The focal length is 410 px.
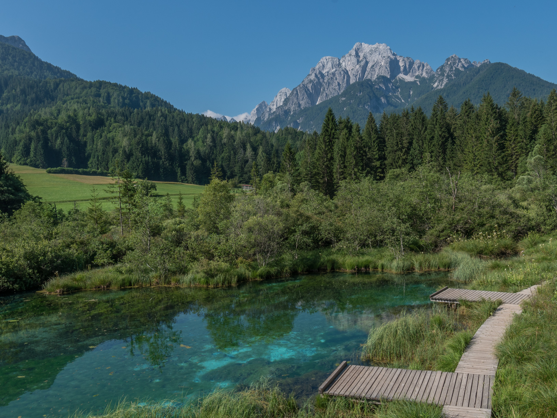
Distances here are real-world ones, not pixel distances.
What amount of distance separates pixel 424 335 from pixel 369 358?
190 cm

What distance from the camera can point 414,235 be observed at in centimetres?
2893

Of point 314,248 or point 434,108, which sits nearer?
point 314,248

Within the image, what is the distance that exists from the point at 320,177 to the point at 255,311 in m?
43.9

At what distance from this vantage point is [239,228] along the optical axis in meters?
25.9

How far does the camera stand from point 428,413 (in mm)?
6219

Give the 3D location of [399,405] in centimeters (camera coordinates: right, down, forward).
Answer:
(206, 327, 668)

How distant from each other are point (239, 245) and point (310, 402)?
1699 cm

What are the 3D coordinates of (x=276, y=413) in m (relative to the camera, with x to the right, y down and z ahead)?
(0.01, 3.97, 7.97)

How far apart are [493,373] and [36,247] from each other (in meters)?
23.9

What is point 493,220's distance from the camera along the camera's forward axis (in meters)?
29.4

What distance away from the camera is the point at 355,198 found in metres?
32.5

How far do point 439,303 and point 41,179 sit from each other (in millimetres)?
72652

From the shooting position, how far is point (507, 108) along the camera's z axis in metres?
75.0

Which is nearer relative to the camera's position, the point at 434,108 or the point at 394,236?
the point at 394,236

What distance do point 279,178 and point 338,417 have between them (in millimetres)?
49530

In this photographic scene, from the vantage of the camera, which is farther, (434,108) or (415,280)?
(434,108)

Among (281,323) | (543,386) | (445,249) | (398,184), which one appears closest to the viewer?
(543,386)

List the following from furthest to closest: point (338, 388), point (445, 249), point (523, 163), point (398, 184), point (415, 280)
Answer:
point (523, 163)
point (398, 184)
point (445, 249)
point (415, 280)
point (338, 388)

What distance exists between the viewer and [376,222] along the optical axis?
28.3m

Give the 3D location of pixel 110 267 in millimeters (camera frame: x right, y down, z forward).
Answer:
(-9628, 3465, 24970)

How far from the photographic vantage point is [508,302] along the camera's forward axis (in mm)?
13362

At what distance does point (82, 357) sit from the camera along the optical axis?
13.1m
